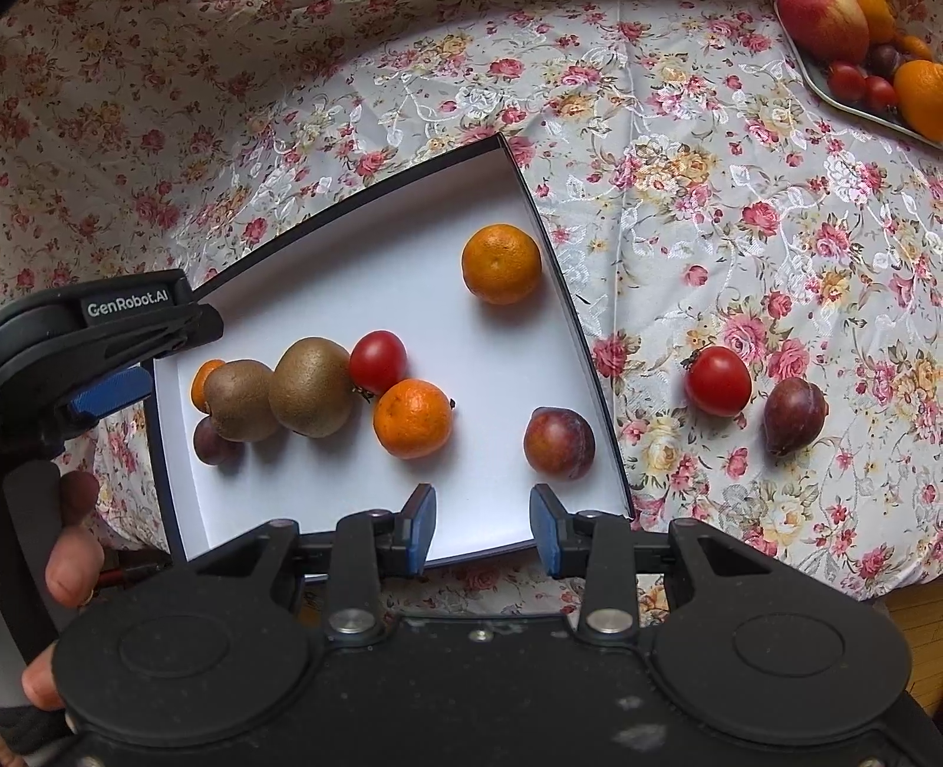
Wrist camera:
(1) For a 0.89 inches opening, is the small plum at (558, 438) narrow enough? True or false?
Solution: false
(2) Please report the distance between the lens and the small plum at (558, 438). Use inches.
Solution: 7.9 inches
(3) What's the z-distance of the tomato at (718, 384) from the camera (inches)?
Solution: 7.4 inches
